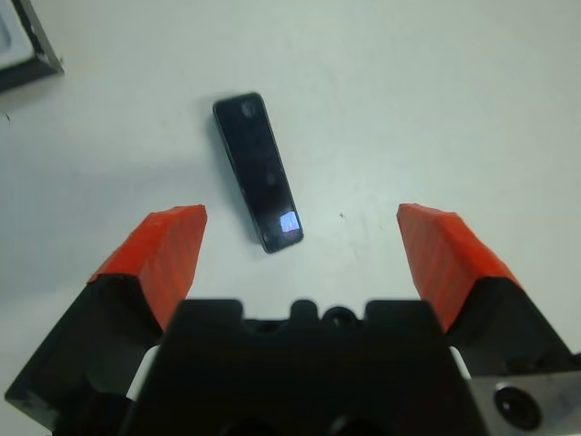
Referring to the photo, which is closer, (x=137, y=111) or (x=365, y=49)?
(x=137, y=111)

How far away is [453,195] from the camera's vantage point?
213 millimetres

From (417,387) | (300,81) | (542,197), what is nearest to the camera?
(417,387)

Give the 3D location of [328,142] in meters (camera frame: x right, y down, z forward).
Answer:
(0.024, -0.048, 0.177)

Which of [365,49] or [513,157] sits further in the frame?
[513,157]

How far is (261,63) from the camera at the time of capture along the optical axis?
0.157 metres

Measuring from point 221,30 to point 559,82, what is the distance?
272mm

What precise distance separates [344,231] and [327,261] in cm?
2.4

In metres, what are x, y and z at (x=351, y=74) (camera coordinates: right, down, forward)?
(0.037, -0.088, 0.172)

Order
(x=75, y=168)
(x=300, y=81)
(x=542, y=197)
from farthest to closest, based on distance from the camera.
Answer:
(x=542, y=197), (x=300, y=81), (x=75, y=168)

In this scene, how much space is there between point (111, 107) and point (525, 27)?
0.286 m

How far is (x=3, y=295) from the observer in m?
0.141

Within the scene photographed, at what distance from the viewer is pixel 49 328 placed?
5.90 inches

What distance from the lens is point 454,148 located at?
20.4 cm

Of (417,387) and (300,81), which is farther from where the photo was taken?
(300,81)

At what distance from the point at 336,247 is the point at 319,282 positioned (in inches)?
1.10

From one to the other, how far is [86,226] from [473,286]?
175 millimetres

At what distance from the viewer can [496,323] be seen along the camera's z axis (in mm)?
68

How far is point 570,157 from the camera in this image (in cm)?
24.4

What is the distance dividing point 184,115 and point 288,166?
0.205 ft

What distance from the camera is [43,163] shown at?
0.137 m

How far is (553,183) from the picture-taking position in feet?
0.801

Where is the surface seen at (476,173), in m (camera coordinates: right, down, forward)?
(0.148, -0.035, 0.215)
